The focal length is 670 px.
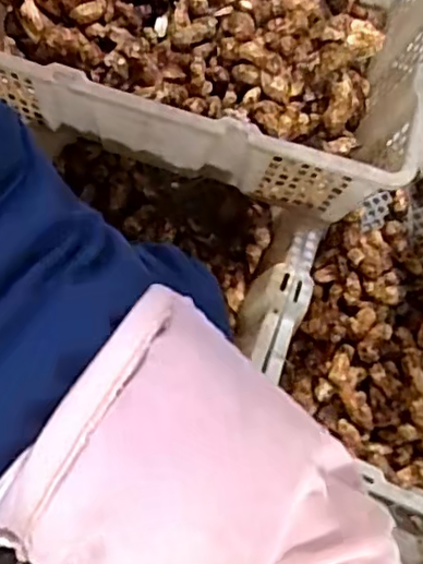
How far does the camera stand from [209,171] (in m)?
0.73

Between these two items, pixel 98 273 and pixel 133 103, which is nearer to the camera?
pixel 98 273

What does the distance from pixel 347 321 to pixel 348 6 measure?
1.260 feet

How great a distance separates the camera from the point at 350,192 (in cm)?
68.1

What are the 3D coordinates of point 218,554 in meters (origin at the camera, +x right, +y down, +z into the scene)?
(0.002, 0.096, 0.252)

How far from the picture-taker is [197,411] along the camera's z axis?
0.26 meters

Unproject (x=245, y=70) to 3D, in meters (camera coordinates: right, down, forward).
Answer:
(0.037, -0.228, 0.709)

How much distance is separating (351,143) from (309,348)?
0.812ft

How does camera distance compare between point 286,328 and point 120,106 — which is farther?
point 286,328

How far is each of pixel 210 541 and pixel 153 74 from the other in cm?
54.7

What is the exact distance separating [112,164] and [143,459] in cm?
70.3

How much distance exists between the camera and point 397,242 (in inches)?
35.10

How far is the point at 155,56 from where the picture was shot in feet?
2.37

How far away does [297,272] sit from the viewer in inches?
28.90

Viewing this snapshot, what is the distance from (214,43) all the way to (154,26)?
72 millimetres

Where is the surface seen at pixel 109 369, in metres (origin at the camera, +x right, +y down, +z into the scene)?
(-0.039, 0.033, 0.259)

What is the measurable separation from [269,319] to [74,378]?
0.47m

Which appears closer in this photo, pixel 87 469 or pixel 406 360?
pixel 87 469

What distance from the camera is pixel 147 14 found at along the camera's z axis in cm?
73.4

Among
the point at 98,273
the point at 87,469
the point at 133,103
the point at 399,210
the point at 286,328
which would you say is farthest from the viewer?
the point at 399,210

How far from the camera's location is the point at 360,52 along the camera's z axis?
2.517 feet

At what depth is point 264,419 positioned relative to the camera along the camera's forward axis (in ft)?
0.88

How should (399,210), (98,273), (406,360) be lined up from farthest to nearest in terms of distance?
1. (399,210)
2. (406,360)
3. (98,273)
